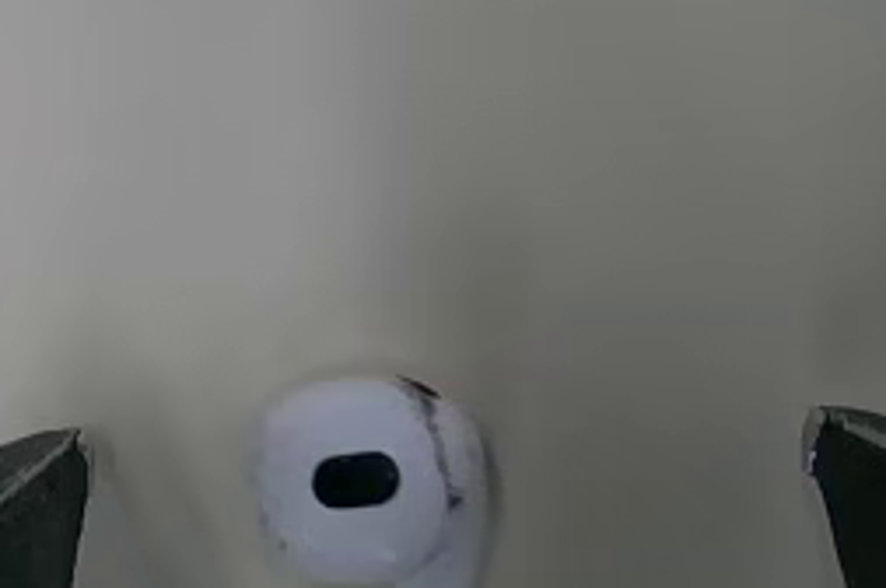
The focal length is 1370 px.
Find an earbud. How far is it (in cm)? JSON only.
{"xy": [365, 463], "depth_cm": 10.2}
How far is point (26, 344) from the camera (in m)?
0.102
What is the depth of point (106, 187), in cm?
9.8
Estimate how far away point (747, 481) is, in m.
0.104
